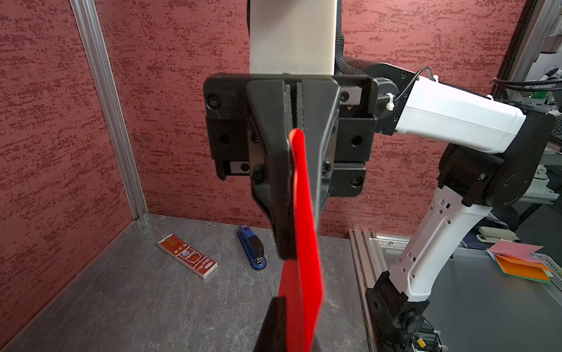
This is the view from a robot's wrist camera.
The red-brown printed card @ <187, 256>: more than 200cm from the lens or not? No.
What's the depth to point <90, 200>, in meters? Approximately 0.654m.
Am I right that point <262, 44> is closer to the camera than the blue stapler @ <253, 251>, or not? Yes.
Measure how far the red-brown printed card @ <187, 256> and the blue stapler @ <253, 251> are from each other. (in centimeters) Approximately 18.3cm.
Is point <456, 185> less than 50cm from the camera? Yes.
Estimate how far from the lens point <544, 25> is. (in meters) Approximately 0.472m.
